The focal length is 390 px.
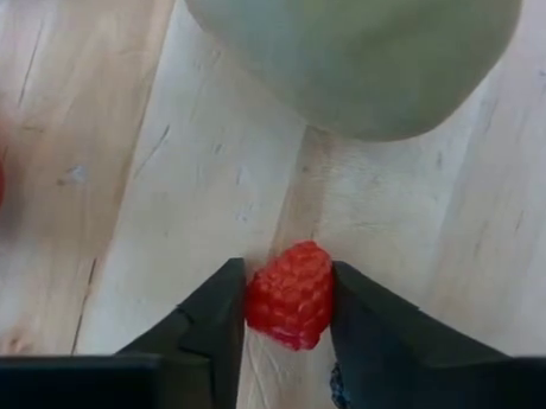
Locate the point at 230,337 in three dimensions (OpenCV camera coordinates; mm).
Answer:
(-8, 26, 74)

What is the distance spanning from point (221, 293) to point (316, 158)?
0.046m

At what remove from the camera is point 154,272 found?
10.5 centimetres

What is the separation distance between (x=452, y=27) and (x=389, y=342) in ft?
0.176

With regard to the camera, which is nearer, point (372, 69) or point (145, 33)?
point (372, 69)

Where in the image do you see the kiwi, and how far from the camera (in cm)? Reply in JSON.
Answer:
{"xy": [353, 52], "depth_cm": 6.5}

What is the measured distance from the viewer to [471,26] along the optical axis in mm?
66

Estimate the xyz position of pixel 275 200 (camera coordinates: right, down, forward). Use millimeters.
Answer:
(1, -1, 107)

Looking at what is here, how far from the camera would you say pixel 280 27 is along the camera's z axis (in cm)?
6.4

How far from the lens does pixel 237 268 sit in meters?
0.099

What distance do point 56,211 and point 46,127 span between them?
2.3 cm

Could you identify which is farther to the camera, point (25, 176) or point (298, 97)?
point (25, 176)

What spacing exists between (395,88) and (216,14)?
0.115 ft

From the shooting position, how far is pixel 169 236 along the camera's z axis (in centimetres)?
10.5

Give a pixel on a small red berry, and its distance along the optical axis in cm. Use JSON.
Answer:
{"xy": [291, 294], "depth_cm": 9.5}

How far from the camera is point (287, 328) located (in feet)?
0.307

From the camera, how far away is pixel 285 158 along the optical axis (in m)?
0.106

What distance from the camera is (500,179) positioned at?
112mm
